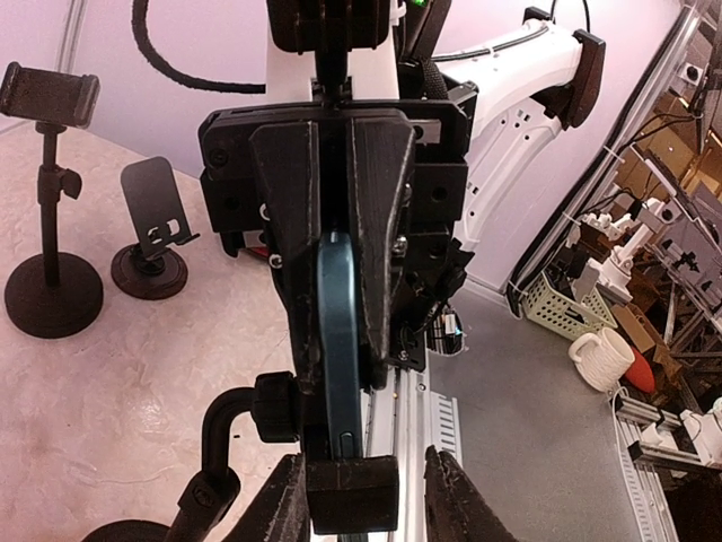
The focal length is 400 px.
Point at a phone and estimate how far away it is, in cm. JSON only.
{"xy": [337, 328], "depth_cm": 8.2}
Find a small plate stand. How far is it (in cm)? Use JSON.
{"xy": [152, 215], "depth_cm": 36.8}
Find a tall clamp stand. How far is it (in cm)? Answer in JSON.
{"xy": [49, 169], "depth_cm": 24.6}
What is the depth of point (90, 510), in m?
0.208
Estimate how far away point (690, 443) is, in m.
0.610
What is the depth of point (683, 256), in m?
3.285
